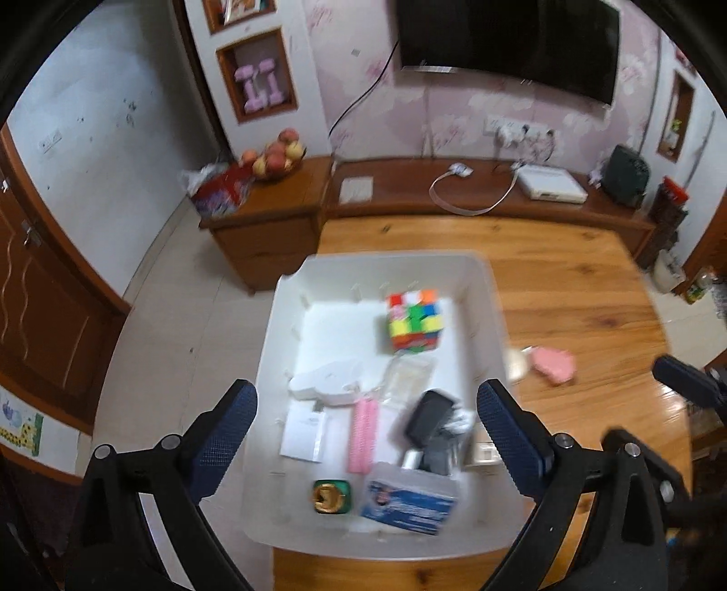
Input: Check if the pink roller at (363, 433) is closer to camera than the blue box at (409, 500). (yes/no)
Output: No.
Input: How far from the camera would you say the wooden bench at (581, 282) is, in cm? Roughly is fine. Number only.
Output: 37
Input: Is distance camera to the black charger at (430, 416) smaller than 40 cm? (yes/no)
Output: Yes.
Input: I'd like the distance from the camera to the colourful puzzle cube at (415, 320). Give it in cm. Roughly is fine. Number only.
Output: 30
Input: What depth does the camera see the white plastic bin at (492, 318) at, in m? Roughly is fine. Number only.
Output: 0.27
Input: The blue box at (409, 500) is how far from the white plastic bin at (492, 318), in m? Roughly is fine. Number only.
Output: 0.20
